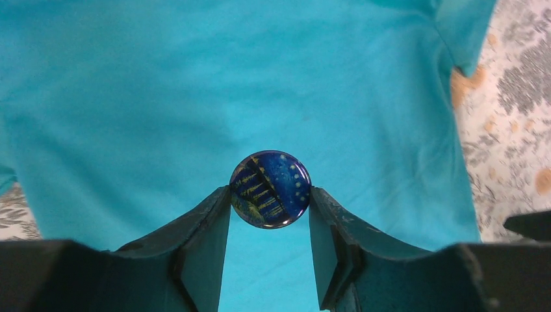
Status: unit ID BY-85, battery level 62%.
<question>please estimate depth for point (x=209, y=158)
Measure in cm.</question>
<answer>~24.8 cm</answer>
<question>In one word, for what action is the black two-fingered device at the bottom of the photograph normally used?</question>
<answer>Grasping</answer>
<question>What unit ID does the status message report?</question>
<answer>The reported unit ID is BY-85.</answer>
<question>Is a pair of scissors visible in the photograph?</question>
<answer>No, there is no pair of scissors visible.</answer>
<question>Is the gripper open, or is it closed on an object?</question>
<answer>The gripper is closed on a round object.</answer>
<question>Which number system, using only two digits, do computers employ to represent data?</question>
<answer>The binary system</answer>
